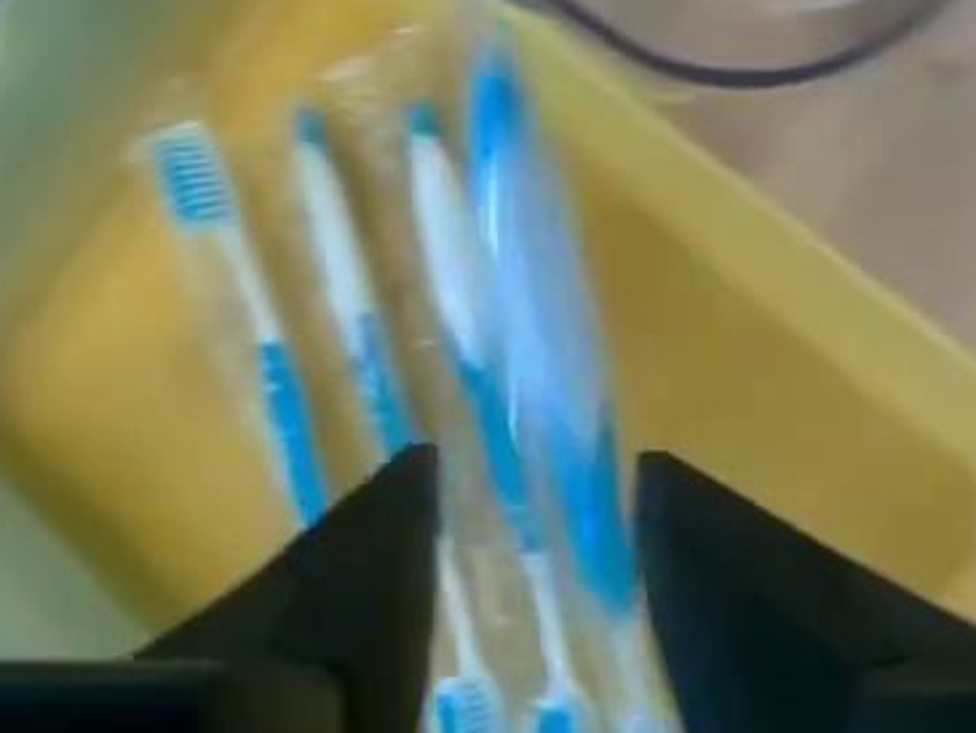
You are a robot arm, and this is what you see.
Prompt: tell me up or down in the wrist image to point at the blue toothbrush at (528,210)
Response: up

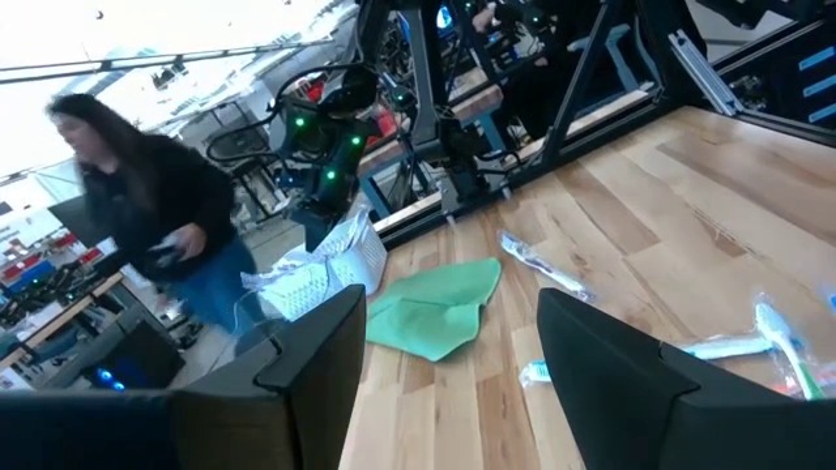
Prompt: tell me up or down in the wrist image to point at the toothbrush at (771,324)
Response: down

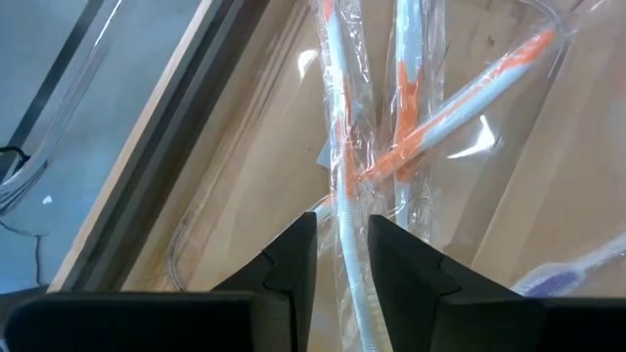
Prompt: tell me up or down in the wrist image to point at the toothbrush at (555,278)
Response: down

